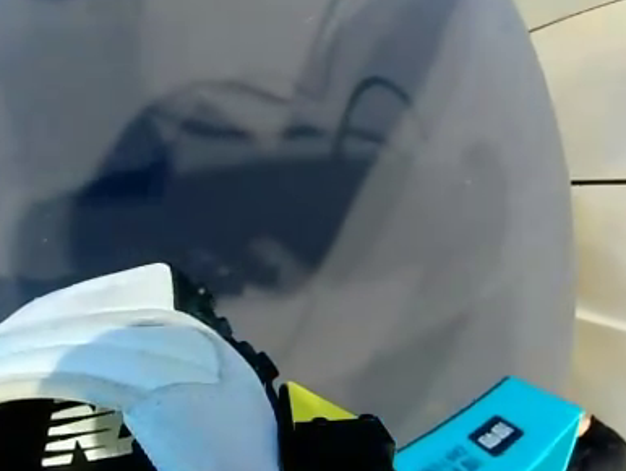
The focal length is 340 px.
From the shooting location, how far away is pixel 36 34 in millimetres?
195

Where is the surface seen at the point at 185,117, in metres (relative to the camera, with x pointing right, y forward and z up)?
(-0.100, 0.253, 0.097)

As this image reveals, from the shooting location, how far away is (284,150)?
0.931 ft

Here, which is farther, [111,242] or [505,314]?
[505,314]

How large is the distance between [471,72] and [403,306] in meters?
0.30

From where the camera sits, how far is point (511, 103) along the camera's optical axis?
397 mm

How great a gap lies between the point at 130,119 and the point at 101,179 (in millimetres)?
54

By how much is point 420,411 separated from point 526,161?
0.36 meters

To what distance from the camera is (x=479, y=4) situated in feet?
1.25

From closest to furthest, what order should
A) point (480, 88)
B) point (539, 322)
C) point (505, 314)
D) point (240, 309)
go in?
point (240, 309), point (480, 88), point (505, 314), point (539, 322)

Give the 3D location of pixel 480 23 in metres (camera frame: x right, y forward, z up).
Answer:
(0.250, 0.379, 0.300)

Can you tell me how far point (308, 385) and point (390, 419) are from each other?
0.12 m

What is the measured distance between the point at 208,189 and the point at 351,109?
0.15 meters

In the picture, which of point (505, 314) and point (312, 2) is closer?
point (312, 2)

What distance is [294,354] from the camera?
0.29 meters

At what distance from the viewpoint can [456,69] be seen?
356mm

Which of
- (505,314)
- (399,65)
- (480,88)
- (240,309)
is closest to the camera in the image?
(240,309)

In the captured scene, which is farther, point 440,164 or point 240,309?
point 440,164

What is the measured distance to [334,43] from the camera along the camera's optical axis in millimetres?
298

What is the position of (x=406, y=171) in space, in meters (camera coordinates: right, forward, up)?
(0.093, 0.329, 0.063)

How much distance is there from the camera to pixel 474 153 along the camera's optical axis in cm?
36.6

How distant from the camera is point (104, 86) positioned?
226 mm

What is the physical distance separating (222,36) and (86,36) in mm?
124
